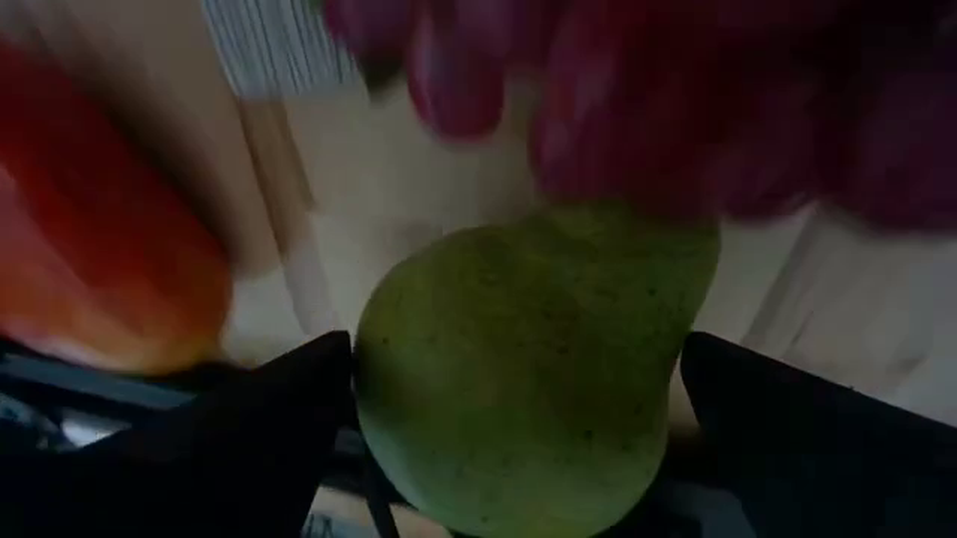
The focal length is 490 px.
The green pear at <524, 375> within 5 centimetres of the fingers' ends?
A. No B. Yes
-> B
